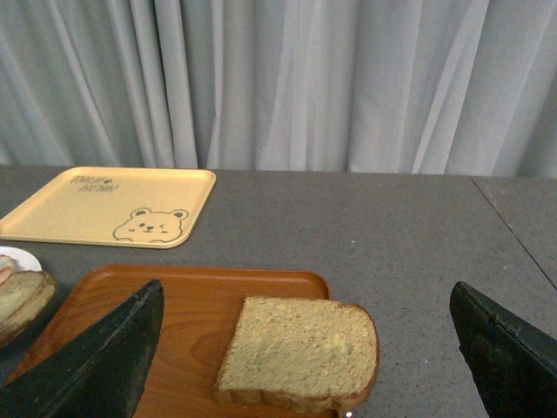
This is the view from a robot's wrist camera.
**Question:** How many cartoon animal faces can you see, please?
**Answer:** Just one.

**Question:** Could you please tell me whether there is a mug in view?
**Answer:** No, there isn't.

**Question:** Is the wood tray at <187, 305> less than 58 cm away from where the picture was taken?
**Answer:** yes

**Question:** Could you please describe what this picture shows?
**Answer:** A slice of bread rests on a brown tray on a dark grey table, with a pale yellow board behind it, part of a white plate with food at the left, and light grey curtains in the background.

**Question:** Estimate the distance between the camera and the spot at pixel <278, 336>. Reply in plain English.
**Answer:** 34.5 cm.

